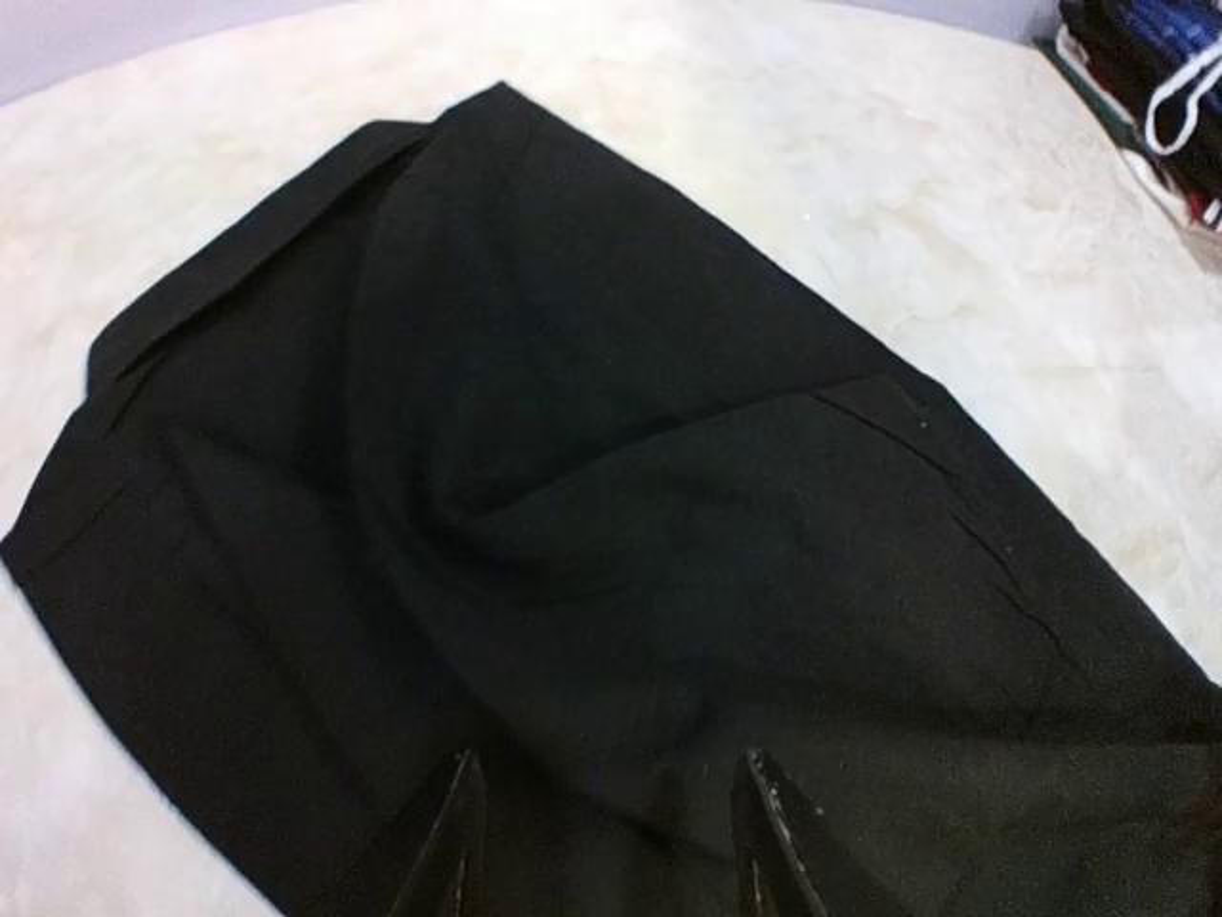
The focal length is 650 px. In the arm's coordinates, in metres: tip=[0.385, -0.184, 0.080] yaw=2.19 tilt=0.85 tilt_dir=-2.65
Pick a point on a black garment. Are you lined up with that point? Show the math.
Black garment: at (478, 453)
Going straight down, the gripper lands at: (572, 758)
Offset right in the picture ≈ -0.027 m
Offset up in the picture ≈ 0.082 m
Picture right, in the arm's axes = (cos(yaw), sin(yaw)) = (cos(2.19), sin(2.19)) = (-0.580, 0.814)
Picture up, in the arm's axes = (-sin(yaw), cos(yaw)) = (-0.814, -0.580)
Move = offset right × picture right + offset up × picture up = -0.027 × (-0.580, 0.814) + 0.082 × (-0.814, -0.580) = (-0.051, -0.070) m
New position = tip + move = (0.385, -0.184) + (-0.051, -0.070) = (0.334, -0.254) m
Length of the move = √((-0.051)² + (-0.070)²) = 0.087 m
Lined up (within 0.02 m)? 0.087 ≥ 0.02, so no
